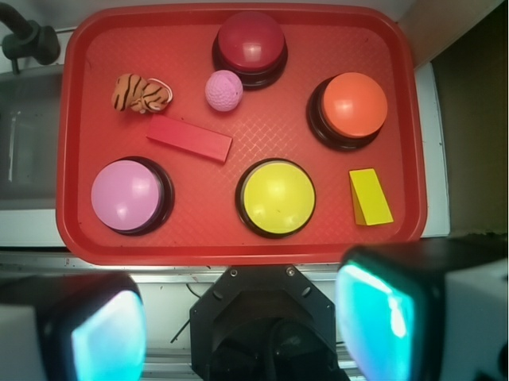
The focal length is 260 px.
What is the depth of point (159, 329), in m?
0.288
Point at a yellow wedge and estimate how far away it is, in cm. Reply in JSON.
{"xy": [370, 198], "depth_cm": 28.9}
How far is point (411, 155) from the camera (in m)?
0.296
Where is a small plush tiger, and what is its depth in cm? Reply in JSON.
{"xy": [141, 94], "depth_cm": 27.6}
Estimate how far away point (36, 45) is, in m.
0.284
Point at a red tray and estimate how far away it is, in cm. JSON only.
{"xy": [80, 119], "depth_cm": 30.0}
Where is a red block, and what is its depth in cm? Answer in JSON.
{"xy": [189, 139], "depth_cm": 28.9}
